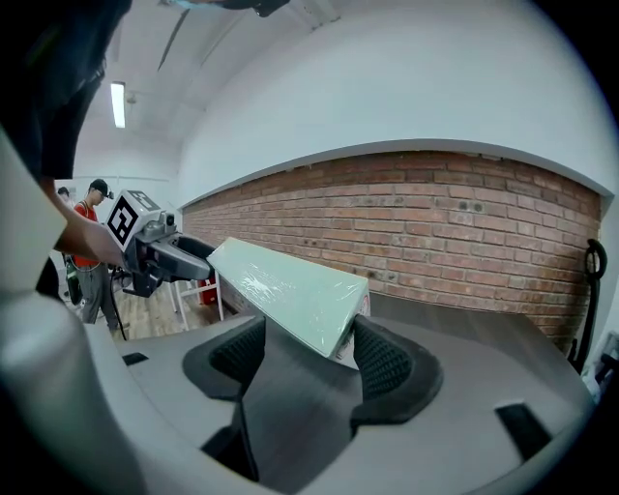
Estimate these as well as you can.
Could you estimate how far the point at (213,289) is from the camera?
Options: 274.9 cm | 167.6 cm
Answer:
167.6 cm
